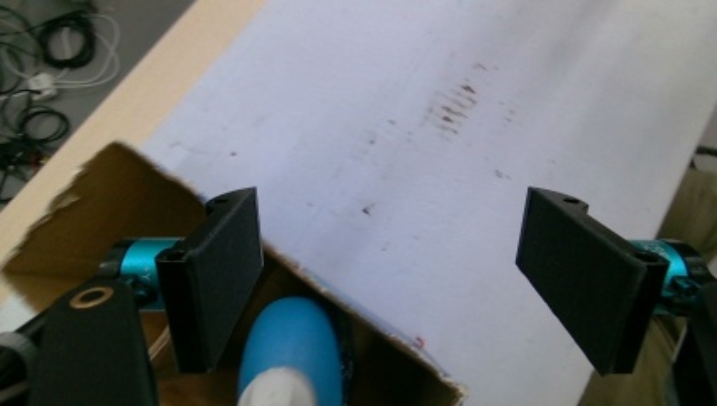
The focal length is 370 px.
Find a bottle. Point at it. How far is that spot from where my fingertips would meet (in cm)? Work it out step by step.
Where the fingertips would meet: pixel (391, 209), depth ≈ 11.2 cm
Bottle: pixel (291, 339), depth ≈ 17.9 cm
Ahead = object depth - fingertip depth = 17.9 - 11.2 = 6.7 cm
Right of the fingertips ≈ -4.3 cm
Down from the fingertips ≈ 6.4 cm
Straight-line distance = sqrt(ahead^2 + right^2 + down^2) = sqrt(6.7^2 + (-4.3)^2 + 6.4^2) = 10.2 cm
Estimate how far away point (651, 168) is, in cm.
38.5
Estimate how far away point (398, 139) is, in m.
0.395
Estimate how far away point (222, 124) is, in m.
0.403
